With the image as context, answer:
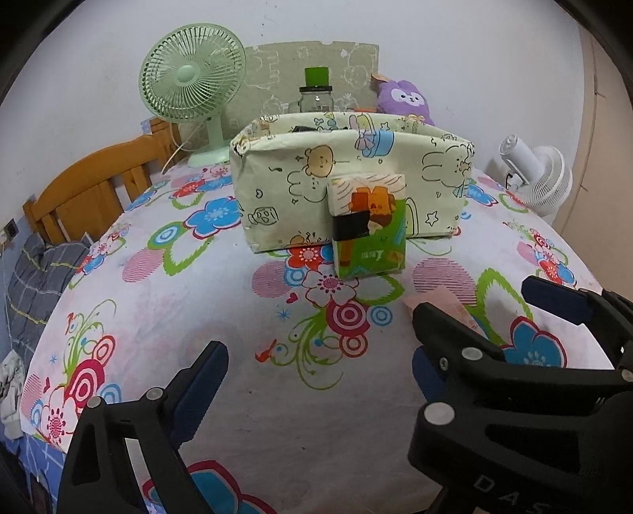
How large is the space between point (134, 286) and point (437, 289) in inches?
10.54

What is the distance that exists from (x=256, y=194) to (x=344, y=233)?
0.223 feet

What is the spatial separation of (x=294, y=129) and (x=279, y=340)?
223 millimetres

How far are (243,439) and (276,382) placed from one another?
0.038 meters

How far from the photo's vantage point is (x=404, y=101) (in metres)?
0.451

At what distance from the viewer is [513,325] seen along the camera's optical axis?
14.1 cm

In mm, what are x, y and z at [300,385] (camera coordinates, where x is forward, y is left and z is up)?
(126, 11, -61)

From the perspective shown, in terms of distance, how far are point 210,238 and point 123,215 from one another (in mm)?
249

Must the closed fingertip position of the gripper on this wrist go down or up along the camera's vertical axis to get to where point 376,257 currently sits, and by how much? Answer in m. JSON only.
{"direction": "up", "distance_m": 0.048}

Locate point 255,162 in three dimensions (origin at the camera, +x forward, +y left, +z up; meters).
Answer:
(0.145, 0.042, 0.075)

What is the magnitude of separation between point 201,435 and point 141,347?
0.086 meters

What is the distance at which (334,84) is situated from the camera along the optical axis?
19.63 inches

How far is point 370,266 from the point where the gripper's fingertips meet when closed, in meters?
0.070

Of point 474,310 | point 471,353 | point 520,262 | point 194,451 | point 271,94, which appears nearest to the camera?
point 471,353

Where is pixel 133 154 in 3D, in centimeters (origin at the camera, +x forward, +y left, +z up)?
(49.4, 54.8, 36.2)

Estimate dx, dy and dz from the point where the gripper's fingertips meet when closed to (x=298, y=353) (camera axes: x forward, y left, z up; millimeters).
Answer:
(10, 12, -11)

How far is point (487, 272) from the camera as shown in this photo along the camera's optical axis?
182 mm

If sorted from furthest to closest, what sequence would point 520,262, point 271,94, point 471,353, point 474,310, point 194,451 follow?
point 271,94
point 520,262
point 474,310
point 194,451
point 471,353

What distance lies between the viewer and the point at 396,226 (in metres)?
0.159

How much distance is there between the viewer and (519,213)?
0.271 m

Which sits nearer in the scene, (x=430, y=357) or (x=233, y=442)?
(x=430, y=357)

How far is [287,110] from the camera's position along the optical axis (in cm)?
53.8

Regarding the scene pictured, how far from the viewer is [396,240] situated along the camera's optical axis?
0.164m

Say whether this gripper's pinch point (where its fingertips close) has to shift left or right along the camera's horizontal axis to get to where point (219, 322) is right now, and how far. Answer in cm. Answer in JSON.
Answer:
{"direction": "left", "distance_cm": 6.9}

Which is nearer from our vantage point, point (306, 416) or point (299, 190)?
point (306, 416)

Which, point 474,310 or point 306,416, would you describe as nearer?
point 306,416

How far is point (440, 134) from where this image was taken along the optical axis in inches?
7.52
